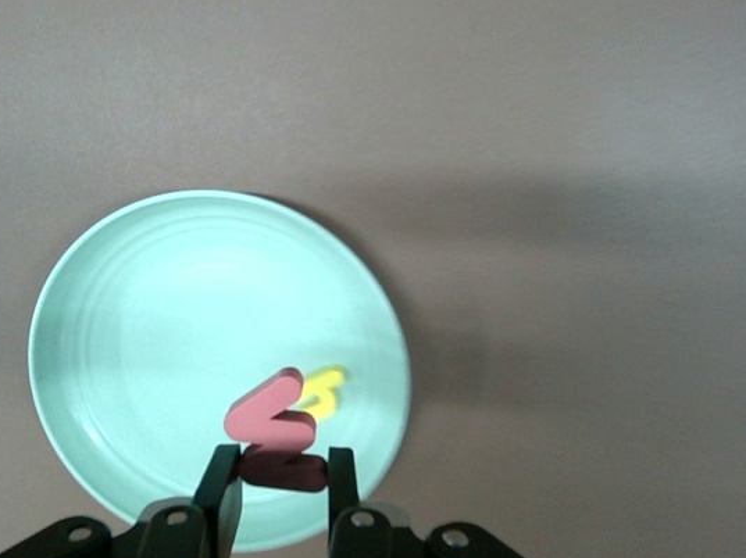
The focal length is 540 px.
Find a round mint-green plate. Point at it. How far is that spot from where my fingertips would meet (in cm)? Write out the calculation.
Where the fingertips would meet: pixel (283, 494), depth ~ 16.4 cm
Round mint-green plate: pixel (199, 292), depth ~ 29.0 cm
Forward = object depth - fingertip depth = 29.0 - 16.4 = 12.6 cm
Right of the fingertips ~ -5.3 cm
Down from the fingertips ~ -6.1 cm
Total distance = sqrt(forward**2 + right**2 + down**2) = sqrt(12.6**2 + (-5.3)**2 + (-6.1)**2) = 15.0 cm
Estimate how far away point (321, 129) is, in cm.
26.9
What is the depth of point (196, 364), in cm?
30.0
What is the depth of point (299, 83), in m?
0.265
